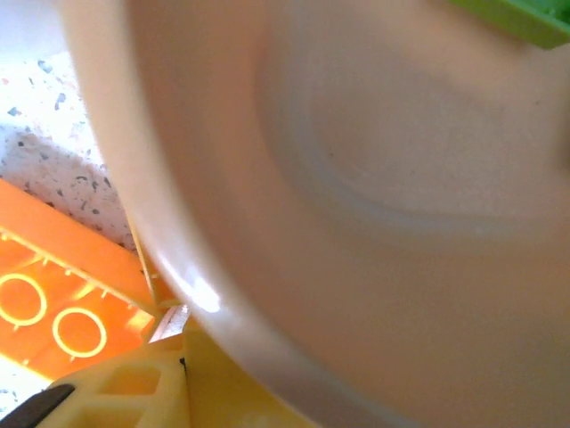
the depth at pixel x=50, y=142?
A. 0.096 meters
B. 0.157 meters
A
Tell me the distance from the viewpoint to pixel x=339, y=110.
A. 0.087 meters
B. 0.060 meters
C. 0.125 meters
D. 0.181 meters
A
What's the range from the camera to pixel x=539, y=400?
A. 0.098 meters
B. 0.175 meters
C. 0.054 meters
C
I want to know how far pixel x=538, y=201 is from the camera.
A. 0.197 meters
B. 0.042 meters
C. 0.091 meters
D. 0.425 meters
C
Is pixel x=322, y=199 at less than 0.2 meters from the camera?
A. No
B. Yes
B
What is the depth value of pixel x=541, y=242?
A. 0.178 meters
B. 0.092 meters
B
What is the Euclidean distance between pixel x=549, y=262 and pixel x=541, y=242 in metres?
0.005 meters
